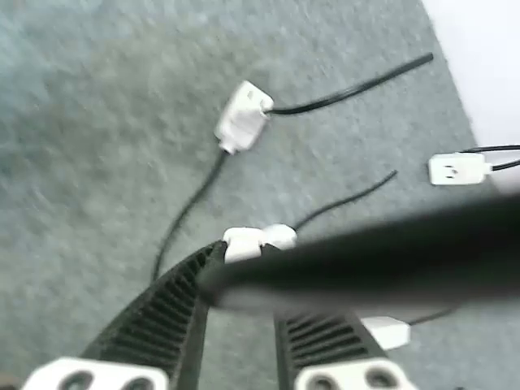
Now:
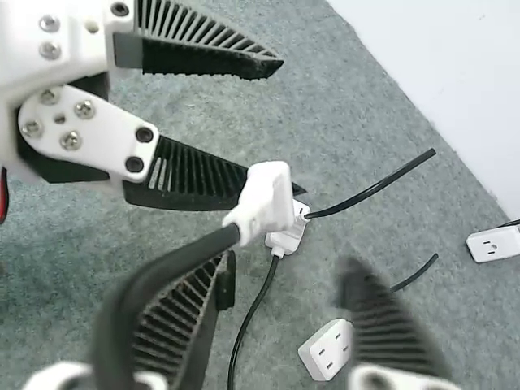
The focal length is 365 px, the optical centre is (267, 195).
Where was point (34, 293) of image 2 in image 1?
out of view
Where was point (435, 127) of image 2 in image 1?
[433, 26]
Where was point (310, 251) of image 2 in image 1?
[264, 149]
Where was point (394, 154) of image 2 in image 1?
[381, 52]
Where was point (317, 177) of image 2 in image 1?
[289, 65]
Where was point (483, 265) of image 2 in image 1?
[437, 187]
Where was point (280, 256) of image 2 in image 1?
[230, 152]
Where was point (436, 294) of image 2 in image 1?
[384, 210]
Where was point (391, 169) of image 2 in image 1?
[373, 69]
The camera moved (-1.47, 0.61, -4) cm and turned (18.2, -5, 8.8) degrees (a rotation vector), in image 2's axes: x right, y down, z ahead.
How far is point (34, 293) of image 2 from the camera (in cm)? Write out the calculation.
Same point in image 1: out of view, so can't triangulate
Depth ≈ 26.9 cm
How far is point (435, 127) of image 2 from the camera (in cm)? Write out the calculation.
Same point in image 1: (433, 26)
Lens distortion: small
Without the rotation = (433, 26) rotated by (-18.2, 5, -8.8) degrees = (436, 125)
Shift in y = 125 - 127 = -2 px, too small to triangulate
Depth ≈ 50.9 cm
